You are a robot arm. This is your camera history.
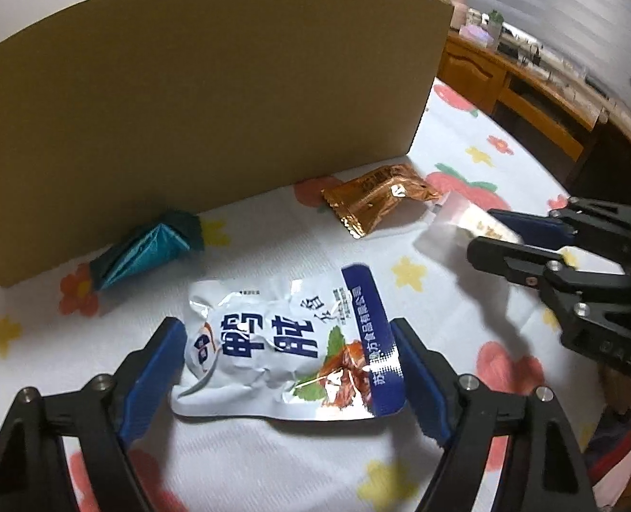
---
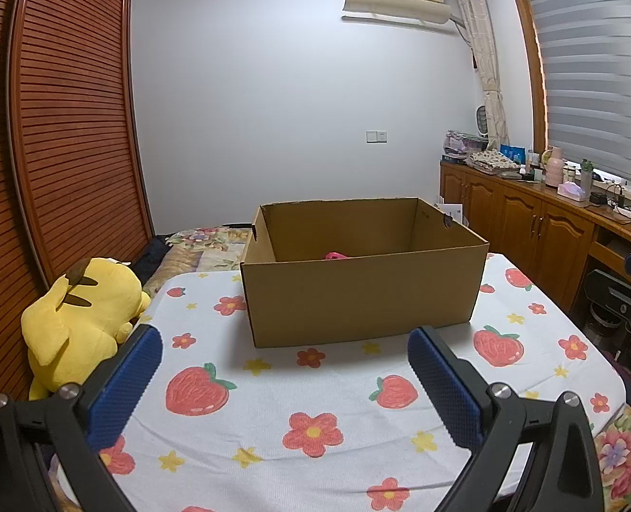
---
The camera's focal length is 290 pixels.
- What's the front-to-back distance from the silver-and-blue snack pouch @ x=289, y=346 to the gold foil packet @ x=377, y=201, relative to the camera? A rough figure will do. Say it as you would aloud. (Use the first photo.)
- Six centimetres
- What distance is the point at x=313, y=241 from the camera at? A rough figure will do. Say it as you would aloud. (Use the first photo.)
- Fifteen centimetres
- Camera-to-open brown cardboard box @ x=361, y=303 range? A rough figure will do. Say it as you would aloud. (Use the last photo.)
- Thirty-four centimetres
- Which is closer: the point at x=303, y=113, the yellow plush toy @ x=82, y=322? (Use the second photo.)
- The yellow plush toy @ x=82, y=322
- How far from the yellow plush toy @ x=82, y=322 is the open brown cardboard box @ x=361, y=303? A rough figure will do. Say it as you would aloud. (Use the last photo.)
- Sixty-one centimetres
